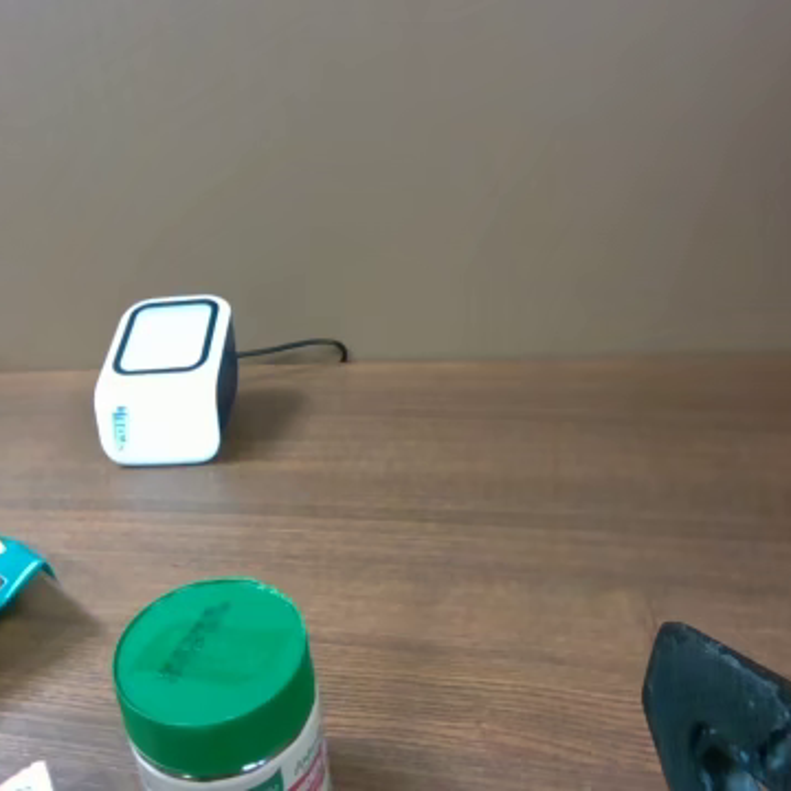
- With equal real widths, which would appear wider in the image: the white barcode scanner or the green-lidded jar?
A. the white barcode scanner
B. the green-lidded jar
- B.
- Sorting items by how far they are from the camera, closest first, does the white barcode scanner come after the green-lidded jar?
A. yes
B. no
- A.
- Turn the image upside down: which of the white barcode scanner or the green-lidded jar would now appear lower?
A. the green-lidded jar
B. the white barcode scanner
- B.
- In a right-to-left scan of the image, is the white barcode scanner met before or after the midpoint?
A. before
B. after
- B.
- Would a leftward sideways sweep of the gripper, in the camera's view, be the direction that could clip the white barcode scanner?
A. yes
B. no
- A.
